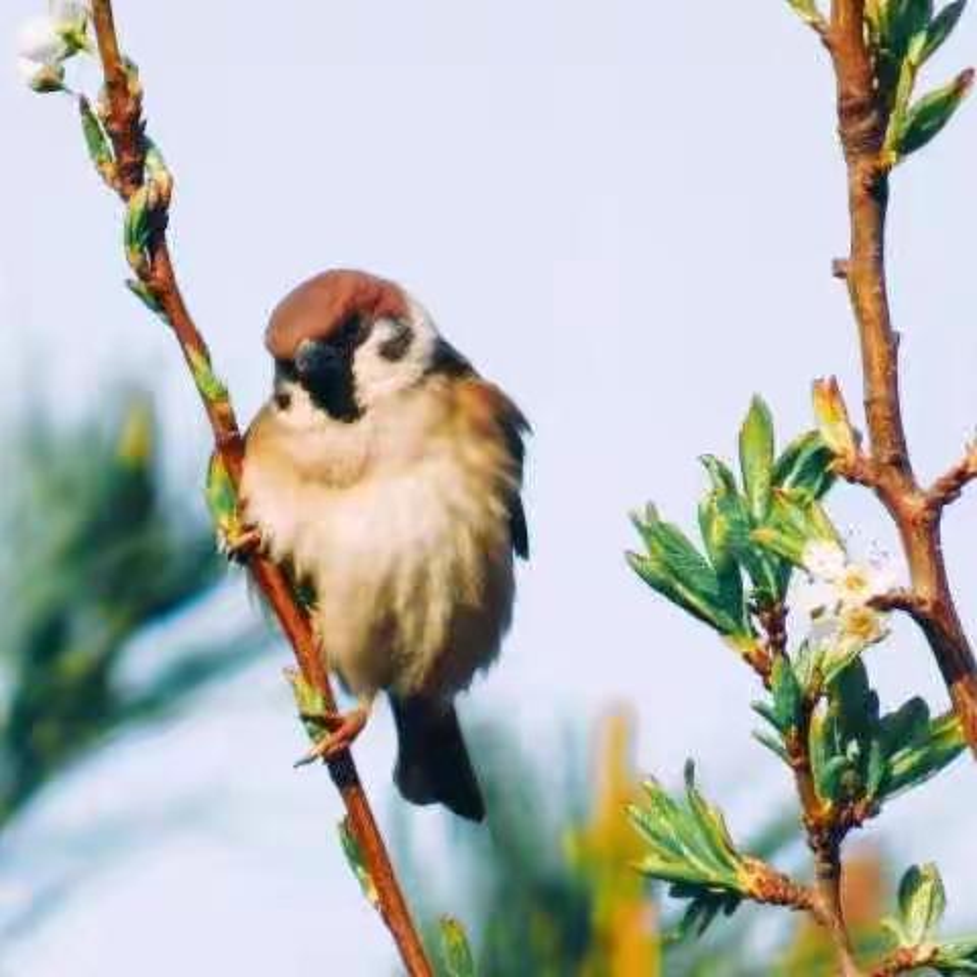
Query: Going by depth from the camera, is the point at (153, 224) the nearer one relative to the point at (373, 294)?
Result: Yes
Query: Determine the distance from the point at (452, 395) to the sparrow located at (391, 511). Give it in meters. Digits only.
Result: 0.048
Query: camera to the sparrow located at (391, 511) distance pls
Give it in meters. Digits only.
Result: 0.679
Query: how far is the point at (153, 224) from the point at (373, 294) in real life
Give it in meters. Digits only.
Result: 0.282
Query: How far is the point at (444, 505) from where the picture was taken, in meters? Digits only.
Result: 0.688
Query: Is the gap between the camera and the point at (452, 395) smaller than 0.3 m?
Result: No
